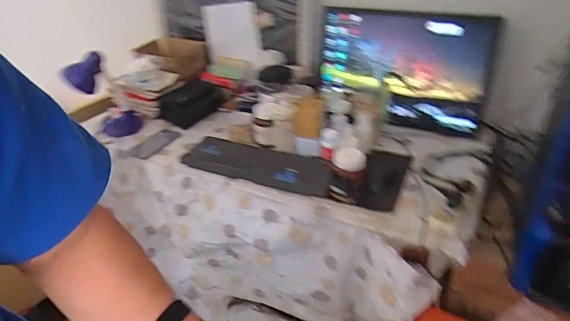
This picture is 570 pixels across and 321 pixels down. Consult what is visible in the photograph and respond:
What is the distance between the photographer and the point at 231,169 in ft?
3.437

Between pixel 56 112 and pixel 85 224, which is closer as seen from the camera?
pixel 56 112

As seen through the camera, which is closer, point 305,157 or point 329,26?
point 305,157

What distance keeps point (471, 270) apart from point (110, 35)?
150.6cm

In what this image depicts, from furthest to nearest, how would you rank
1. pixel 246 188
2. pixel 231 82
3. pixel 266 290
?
pixel 231 82 → pixel 266 290 → pixel 246 188

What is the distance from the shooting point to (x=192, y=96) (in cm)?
135.5

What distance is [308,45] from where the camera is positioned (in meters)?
1.332

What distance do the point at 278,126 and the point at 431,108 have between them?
486 mm

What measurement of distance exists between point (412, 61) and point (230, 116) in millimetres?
592

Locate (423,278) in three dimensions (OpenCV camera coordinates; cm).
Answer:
(28.3, 24.1, 81.2)

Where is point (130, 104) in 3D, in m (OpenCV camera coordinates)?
(-0.522, -0.188, 1.341)

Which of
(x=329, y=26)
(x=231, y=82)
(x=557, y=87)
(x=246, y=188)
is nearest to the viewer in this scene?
(x=557, y=87)

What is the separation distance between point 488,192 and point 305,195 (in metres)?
0.474

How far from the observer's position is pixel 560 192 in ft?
2.175

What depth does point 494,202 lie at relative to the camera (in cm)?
100.4

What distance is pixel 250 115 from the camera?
3.888ft

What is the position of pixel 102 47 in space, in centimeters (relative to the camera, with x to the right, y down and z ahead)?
(-72.3, -44.9, 157.6)

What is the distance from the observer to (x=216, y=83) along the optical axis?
1.421 m

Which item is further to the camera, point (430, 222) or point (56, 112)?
point (430, 222)

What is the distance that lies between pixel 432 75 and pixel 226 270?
83.7 centimetres

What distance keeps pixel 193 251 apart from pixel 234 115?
17.48 inches

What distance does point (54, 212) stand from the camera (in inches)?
12.09

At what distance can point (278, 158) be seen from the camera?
1080 millimetres
